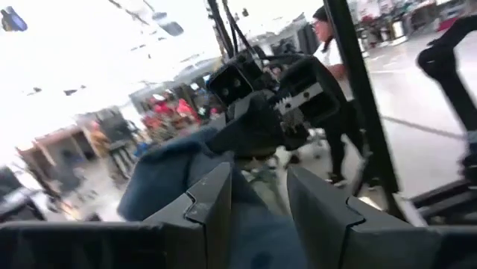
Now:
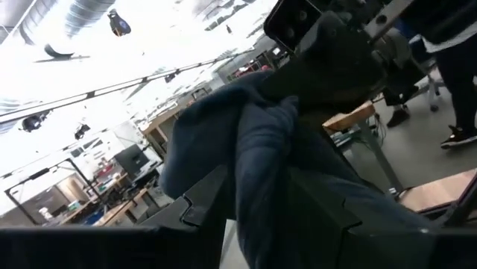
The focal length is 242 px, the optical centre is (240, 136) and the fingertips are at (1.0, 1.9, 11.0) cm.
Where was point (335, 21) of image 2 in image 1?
[260, 99]
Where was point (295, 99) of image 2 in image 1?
[232, 153]
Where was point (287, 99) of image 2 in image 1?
[226, 152]
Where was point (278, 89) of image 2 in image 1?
[220, 144]
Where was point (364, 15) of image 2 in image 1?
[278, 97]
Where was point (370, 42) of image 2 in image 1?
[280, 118]
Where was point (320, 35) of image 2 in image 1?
[250, 107]
